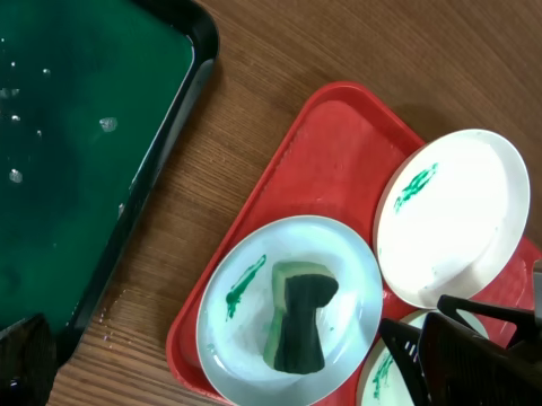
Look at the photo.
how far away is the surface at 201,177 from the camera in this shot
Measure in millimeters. 297 millimeters
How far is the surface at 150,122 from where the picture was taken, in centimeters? 27.0 centimeters
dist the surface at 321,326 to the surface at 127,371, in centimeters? 18.3 centimeters
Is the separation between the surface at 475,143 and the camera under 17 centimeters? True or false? False
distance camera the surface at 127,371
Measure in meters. 0.294 meters
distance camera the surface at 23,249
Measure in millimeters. 245 millimeters
